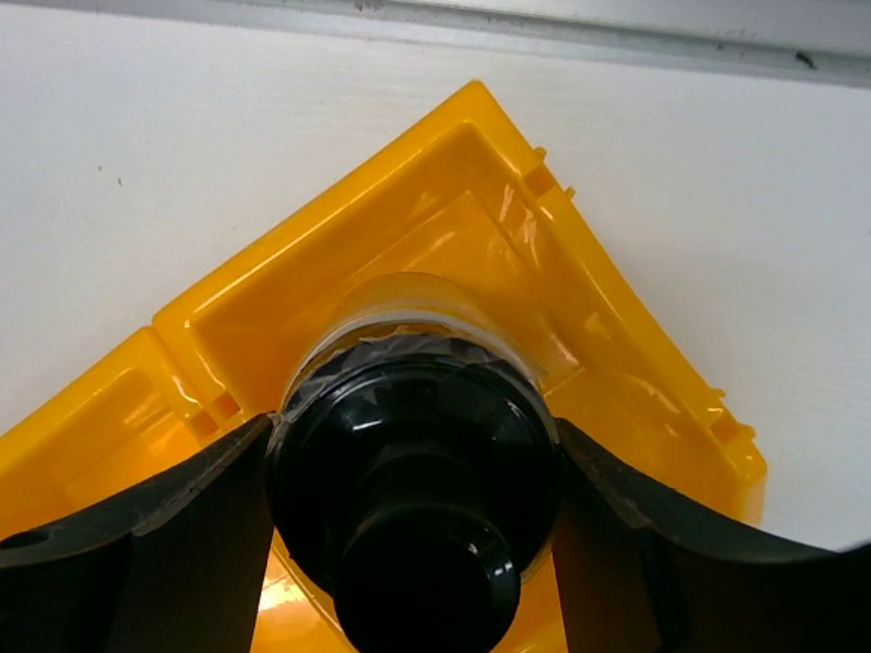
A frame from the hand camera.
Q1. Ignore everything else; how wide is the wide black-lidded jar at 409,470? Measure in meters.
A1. 0.054m.

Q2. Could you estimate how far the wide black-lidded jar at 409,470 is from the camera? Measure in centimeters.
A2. 9.6cm.

